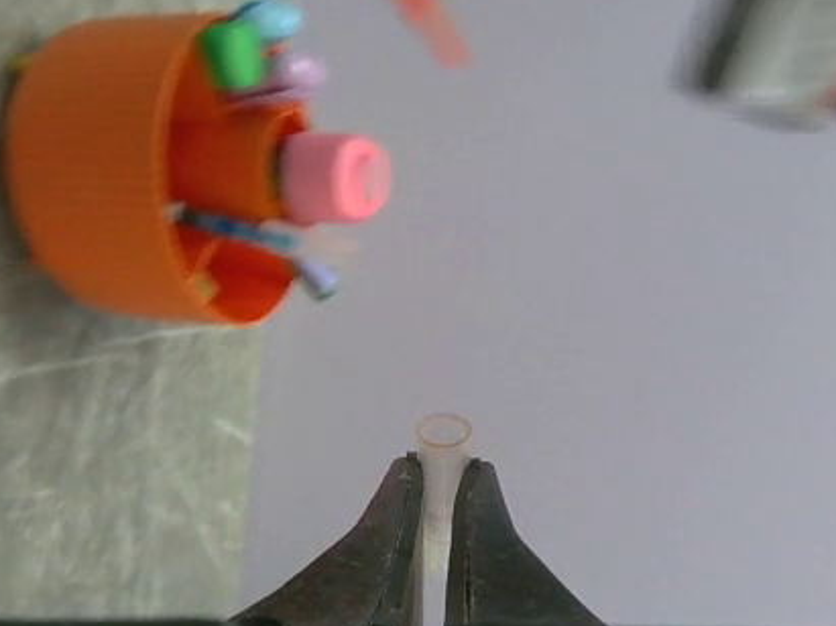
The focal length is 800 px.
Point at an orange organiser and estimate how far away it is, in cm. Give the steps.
Position in the image: (104, 94)
Edges: (141, 315), (164, 15)
Apparent size = sqrt((164 - 141)**2 + (315 - 15)**2) = 301 px
Real size ~ 13.4 cm
Distance = focal length * real size / apparent size = 800 * 13.4 / 301 = 35.6 cm
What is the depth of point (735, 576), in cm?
54.9
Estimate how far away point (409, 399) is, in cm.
59.9
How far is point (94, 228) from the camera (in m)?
0.34
